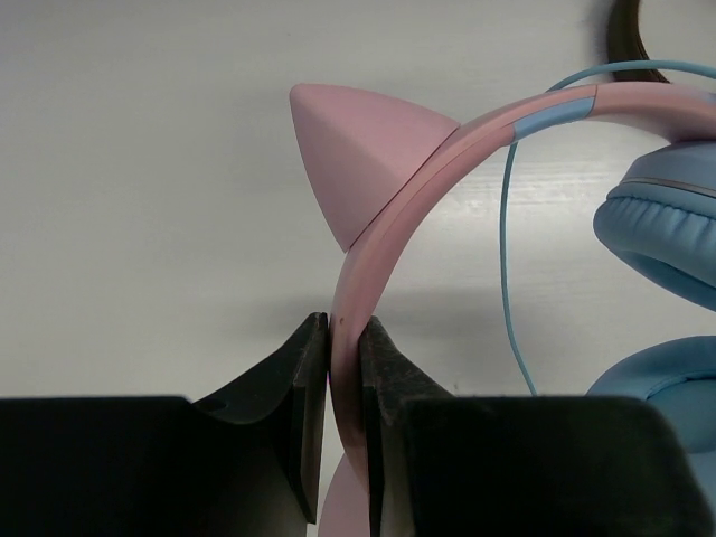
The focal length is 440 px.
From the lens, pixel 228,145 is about 35 cm away.
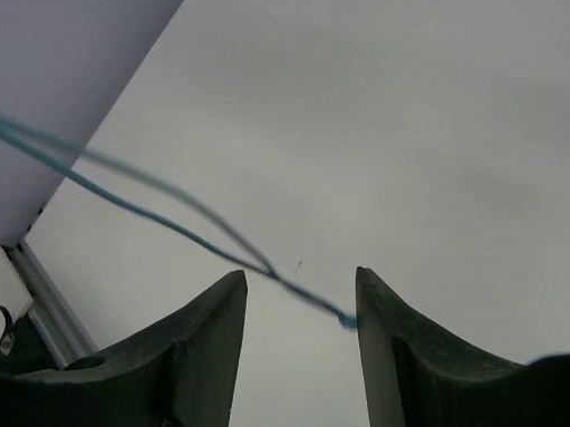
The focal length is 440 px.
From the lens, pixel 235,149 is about 46 cm away.
